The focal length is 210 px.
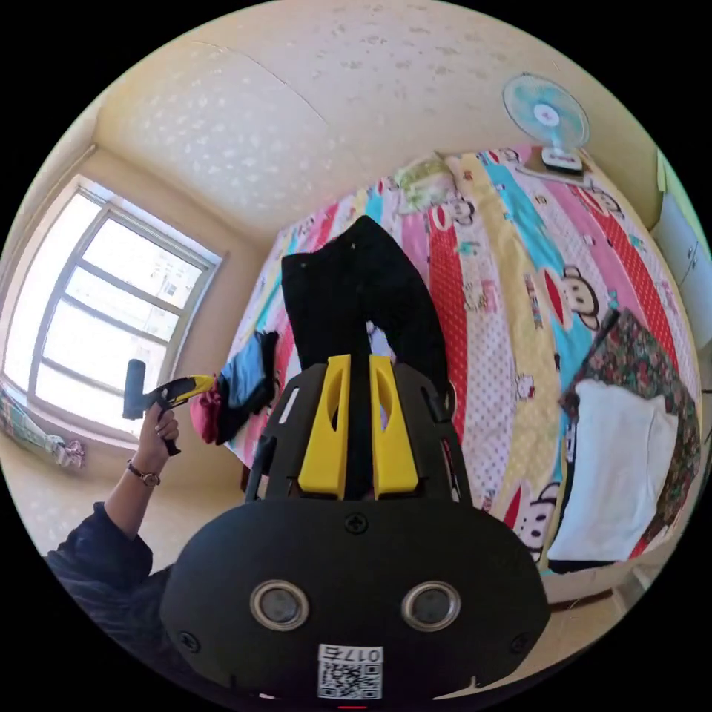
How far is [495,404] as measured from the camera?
37.1cm

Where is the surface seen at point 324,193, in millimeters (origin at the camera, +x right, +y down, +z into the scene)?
(-203, -1078, 1054)

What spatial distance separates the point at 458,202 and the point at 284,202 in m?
1.187

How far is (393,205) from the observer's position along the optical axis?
2.510 feet

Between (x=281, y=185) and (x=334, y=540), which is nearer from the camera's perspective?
(x=334, y=540)

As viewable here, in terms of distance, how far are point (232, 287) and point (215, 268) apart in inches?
8.99

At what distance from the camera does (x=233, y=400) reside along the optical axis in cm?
81.5

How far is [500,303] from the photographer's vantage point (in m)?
0.415

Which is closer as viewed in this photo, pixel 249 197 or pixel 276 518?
pixel 276 518

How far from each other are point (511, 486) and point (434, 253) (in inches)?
25.60

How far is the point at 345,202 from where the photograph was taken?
1.018 metres

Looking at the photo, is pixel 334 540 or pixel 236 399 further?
pixel 236 399

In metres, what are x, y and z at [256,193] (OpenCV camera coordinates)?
(-0.702, -1.199, 1.068)

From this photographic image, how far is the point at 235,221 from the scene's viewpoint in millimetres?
1337

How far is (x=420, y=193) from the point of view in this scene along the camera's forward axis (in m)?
0.660

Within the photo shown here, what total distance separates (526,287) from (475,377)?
0.875 ft

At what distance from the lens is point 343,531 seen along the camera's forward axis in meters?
0.043
